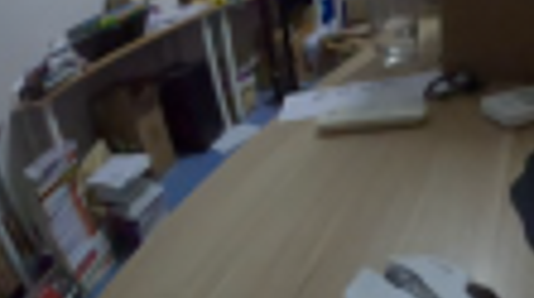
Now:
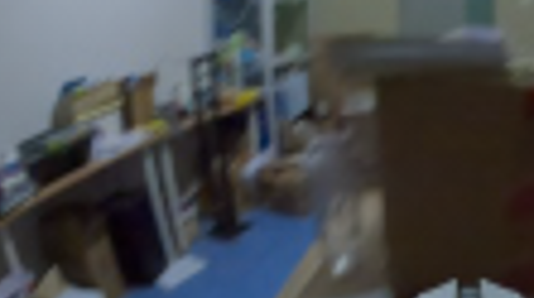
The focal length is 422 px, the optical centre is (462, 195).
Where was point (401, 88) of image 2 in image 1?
out of view
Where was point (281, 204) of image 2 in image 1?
hidden
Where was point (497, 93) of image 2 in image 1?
out of view
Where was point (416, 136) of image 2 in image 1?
out of view
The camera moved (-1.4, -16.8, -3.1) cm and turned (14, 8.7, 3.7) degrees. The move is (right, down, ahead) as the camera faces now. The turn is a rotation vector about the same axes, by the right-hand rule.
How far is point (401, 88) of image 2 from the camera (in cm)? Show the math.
In image 1: out of view, so can't triangulate
Depth by eye ~ 47.8 cm
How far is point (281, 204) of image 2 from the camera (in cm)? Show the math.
In image 1: hidden, so can't triangulate
Depth by eye ~ 269.6 cm
